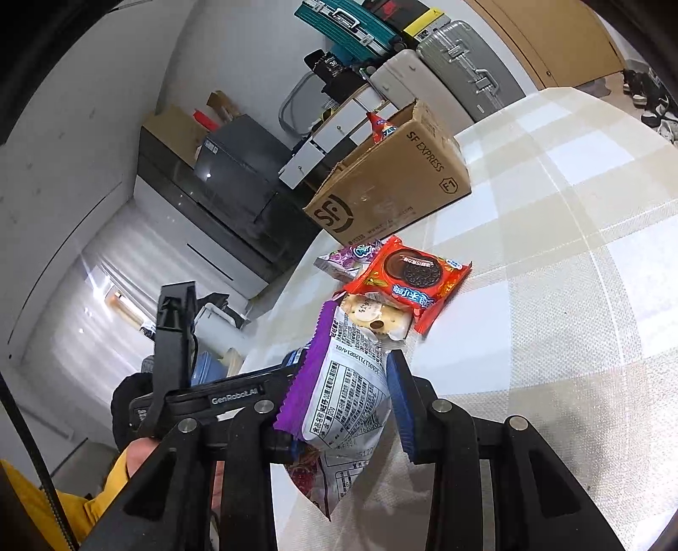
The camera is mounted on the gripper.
Operator: Depth to the purple-edged packet near (339, 394), please. Measure in m. Use a full sentence.
Robot: The purple-edged packet near (339, 394) is at a depth of 0.09 m.
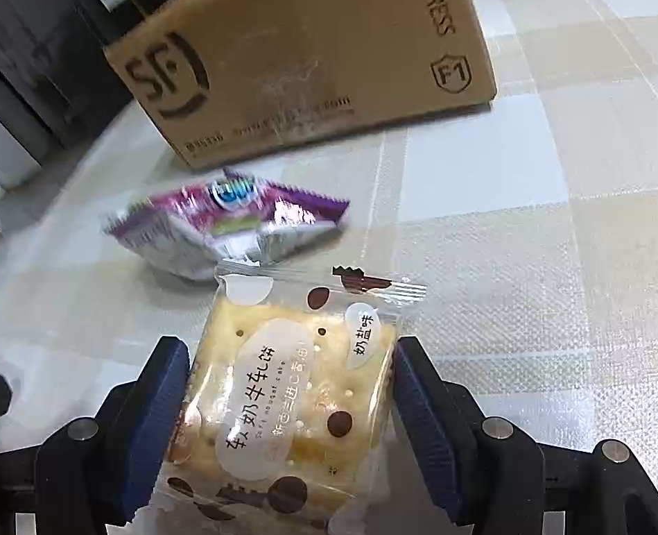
Operator: Depth to the cardboard box near (304, 38), please. Measure in m. Use a full sentence.
Robot: The cardboard box near (304, 38) is at a depth of 0.20 m.
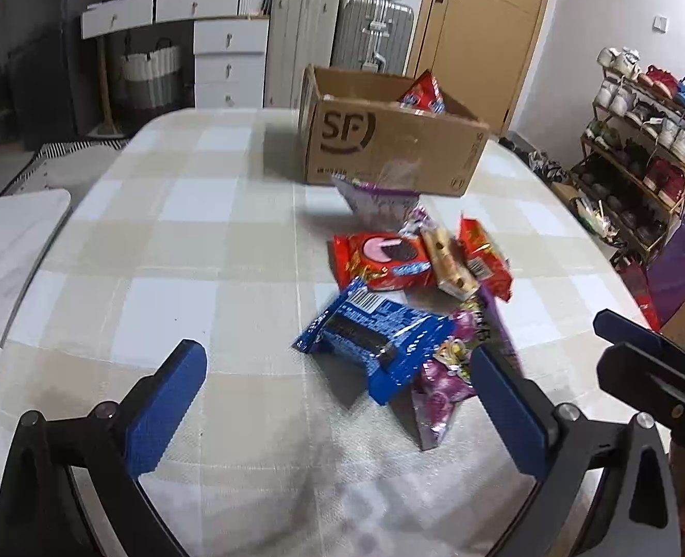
Operator: Depth to pixel (374, 277), please. Measure in m. Use a full sentence.
Robot: Pixel (374, 277) is at a depth of 0.26 m.
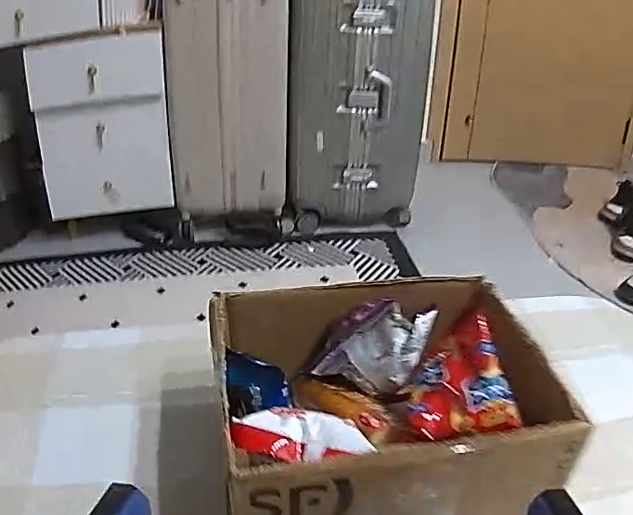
Operator: Depth to the cardboard box near (411, 501), please. Measure in m. Use a full sentence.
Robot: The cardboard box near (411, 501) is at a depth of 0.32 m.
